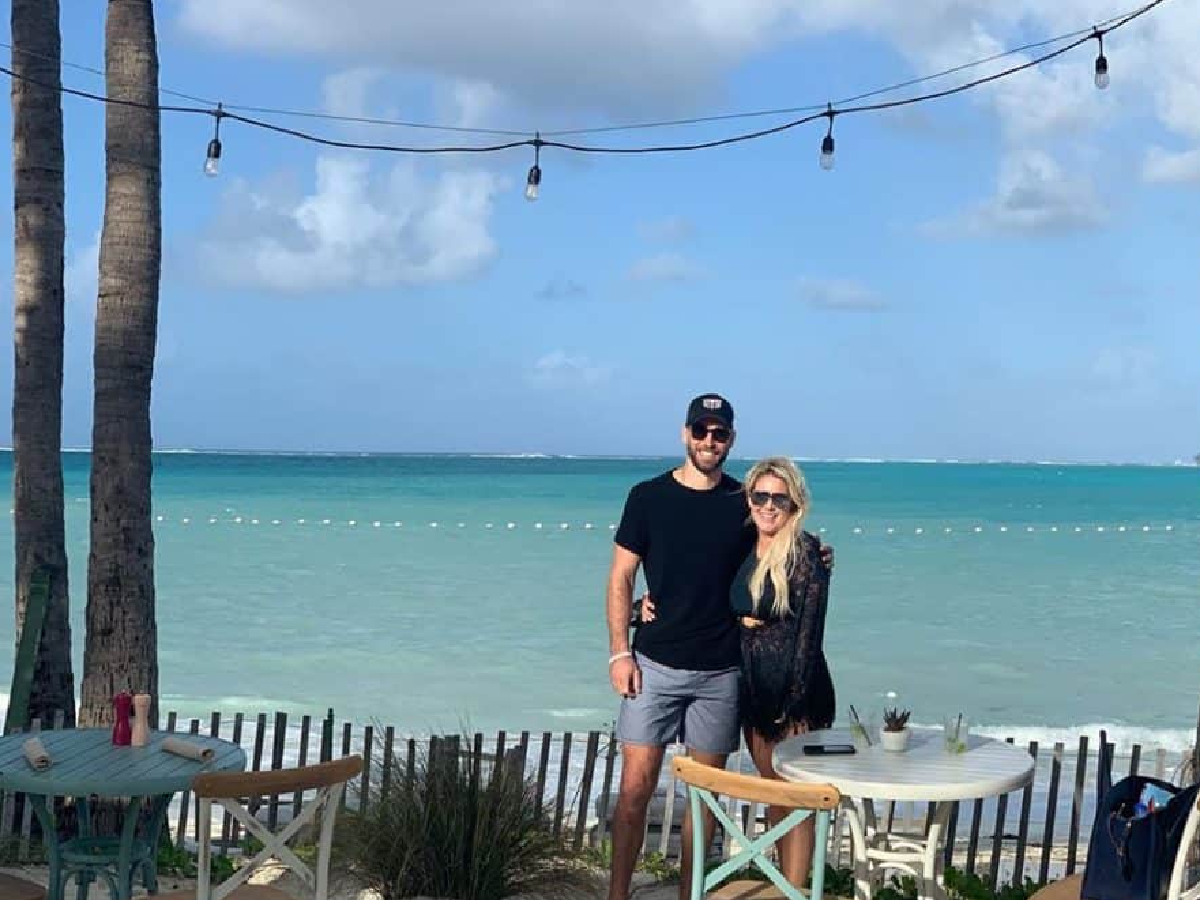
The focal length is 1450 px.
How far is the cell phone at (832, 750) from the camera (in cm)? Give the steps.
Edge pixels: (802, 750), (856, 749)
Real span across the line of sight ≈ 17.8 cm
Span in pixels = √((856 − 802)² + (750 − 749)²) = 54 px
Distance from the camera = focal length × real span ÷ span in pixels = 1450 × 17.8 ÷ 54 = 478.0 cm
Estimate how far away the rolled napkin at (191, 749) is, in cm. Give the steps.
Edge pixels: (161, 743), (213, 756)
Real span across the line of sight ≈ 17.3 cm
Span in pixels = √((213 − 161)² + (756 − 743)²) = 54 px
Distance from the camera = focal length × real span ÷ span in pixels = 1450 × 17.3 ÷ 54 = 464.5 cm
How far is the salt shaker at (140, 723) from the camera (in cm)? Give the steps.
Edge pixels: (141, 693), (140, 746)
Real span across the line of sight ≈ 17.5 cm
Span in pixels = √((141 − 140)² + (746 − 693)²) = 53 px
Distance from the camera = focal length × real span ÷ span in pixels = 1450 × 17.5 ÷ 53 = 478.8 cm
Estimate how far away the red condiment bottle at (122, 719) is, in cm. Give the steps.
Edge pixels: (123, 691), (121, 746)
Real span across the line of sight ≈ 18.5 cm
Span in pixels = √((123 − 121)² + (746 − 691)²) = 55 px
Distance from the camera = focal length × real span ÷ span in pixels = 1450 × 18.5 ÷ 55 = 487.7 cm
